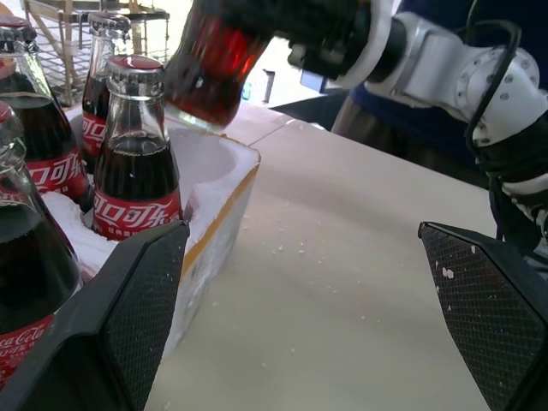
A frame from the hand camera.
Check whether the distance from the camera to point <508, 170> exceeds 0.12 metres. yep
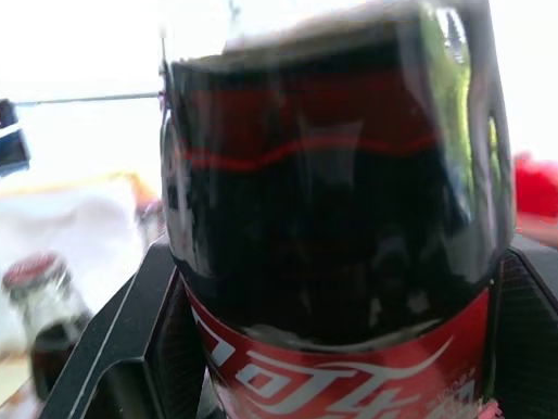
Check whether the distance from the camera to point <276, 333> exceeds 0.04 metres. yep
